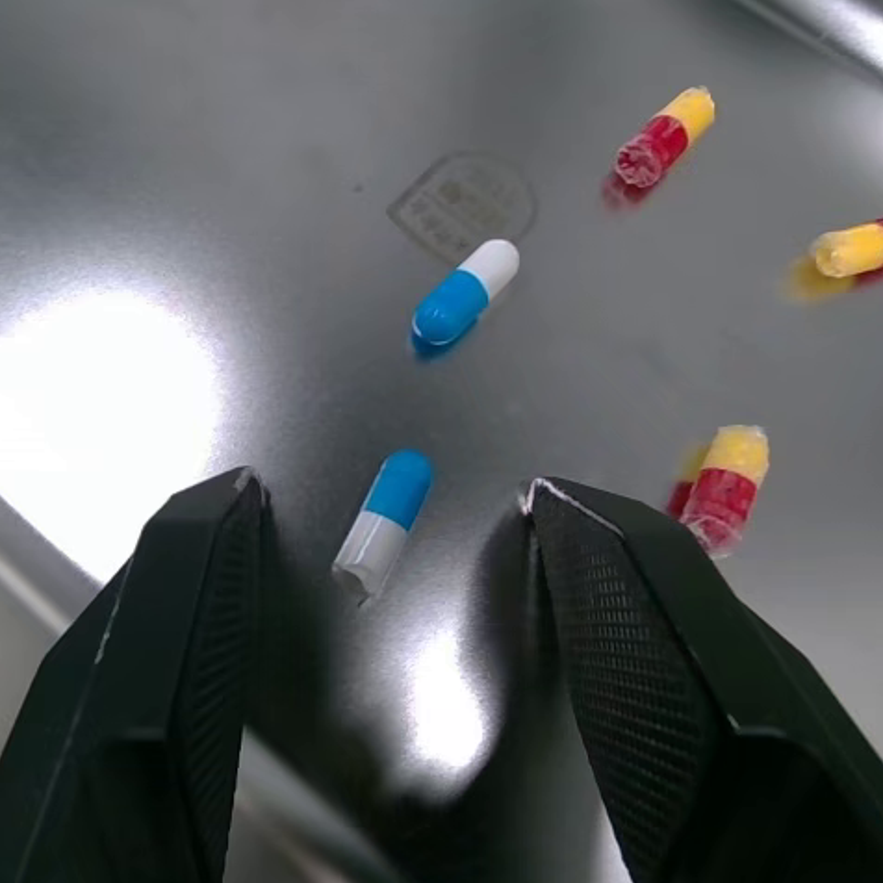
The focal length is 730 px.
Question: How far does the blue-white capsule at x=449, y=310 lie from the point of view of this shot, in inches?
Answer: 4.3

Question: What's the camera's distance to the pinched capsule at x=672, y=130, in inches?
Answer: 4.7

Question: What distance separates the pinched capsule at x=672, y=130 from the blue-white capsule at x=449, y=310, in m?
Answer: 0.052

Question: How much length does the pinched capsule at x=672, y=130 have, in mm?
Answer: 21

